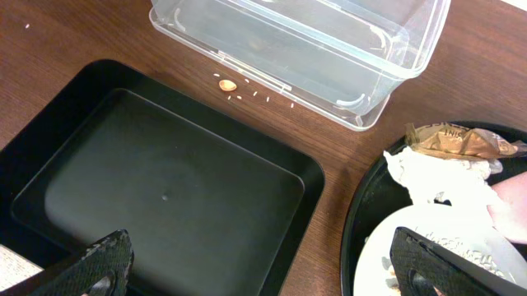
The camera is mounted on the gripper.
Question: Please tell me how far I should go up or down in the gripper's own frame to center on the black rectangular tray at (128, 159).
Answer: down: 6.2 cm

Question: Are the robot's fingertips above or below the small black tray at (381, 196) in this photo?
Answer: below

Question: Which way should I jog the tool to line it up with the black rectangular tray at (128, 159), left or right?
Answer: left

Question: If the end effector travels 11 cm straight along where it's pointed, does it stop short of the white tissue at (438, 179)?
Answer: yes

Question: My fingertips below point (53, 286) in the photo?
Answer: no

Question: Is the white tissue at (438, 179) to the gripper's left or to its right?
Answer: right

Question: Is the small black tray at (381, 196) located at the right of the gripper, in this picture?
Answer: yes

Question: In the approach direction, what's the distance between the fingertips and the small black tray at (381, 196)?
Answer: ~16.7 cm

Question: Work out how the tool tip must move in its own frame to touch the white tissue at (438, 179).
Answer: right: 18.0 cm / down: 7.7 cm / forward: 16.2 cm

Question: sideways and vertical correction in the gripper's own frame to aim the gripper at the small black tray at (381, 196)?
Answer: right: 12.8 cm / down: 10.3 cm

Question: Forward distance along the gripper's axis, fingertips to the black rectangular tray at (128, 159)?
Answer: ~17.6 cm

